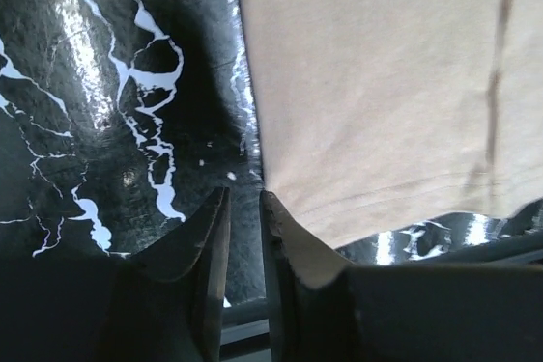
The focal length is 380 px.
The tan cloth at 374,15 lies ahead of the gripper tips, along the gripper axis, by 5.3 cm.
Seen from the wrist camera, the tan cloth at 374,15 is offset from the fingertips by 5.0 cm right.
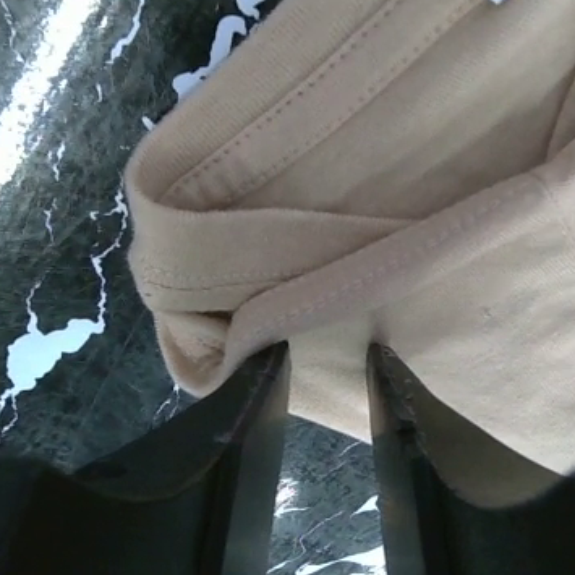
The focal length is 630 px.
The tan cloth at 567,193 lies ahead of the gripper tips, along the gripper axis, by 1.5 cm.
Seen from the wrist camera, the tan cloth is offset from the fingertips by 5.0 cm right.
